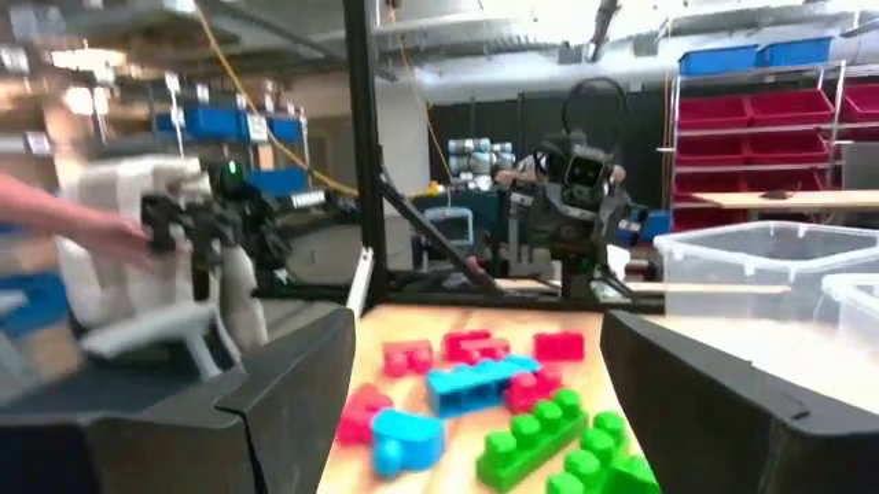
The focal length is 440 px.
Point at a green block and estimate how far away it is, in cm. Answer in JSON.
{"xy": [544, 430], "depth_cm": 39.0}
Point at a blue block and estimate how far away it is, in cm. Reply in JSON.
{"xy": [464, 389], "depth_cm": 46.2}
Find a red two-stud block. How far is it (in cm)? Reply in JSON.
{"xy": [367, 402], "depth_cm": 44.7}
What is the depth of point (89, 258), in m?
1.198
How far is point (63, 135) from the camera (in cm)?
333.0
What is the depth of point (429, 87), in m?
5.584
